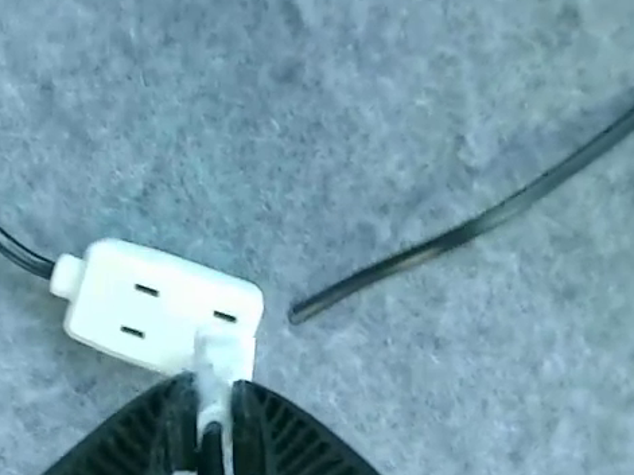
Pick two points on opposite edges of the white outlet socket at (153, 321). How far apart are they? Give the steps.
True span ≈ 2.9 cm
Opposite edges: (138, 364), (177, 255)
Apparent span = √((177 - 138)² + (364 - 255)²) = 116 px
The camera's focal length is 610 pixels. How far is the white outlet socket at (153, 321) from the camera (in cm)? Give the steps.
Depth = focal length · true span / apparent span = 610 · 2.9 / 116 = 15.2 cm
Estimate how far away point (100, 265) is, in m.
0.145
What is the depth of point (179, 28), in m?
0.157
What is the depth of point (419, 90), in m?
0.161
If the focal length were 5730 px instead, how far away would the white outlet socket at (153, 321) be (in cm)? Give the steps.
Depth = focal length · true span / apparent span = 5730 · 2.9 / 116 = 143.2 cm
